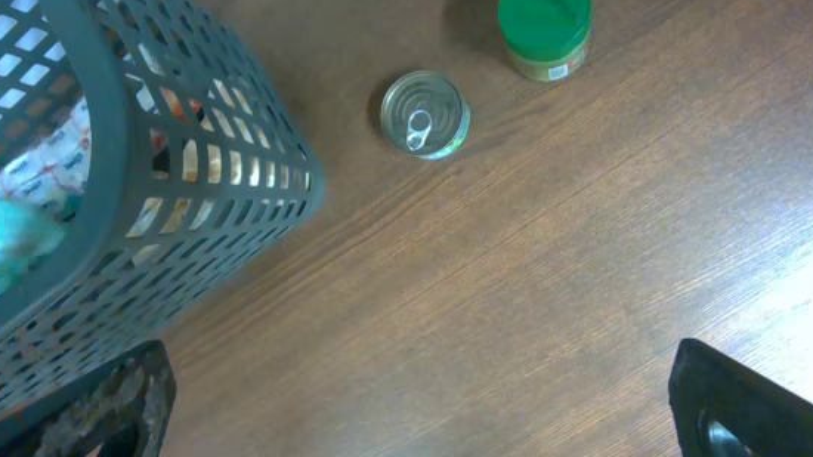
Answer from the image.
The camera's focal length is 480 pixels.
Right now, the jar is 30.5 centimetres from the gripper tips.
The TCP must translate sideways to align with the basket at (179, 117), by 14.1 centimetres to the left.
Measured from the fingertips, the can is 34.1 centimetres away.
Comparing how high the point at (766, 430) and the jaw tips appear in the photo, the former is lower.
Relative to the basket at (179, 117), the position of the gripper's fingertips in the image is lower.
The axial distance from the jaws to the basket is 19.1 centimetres.
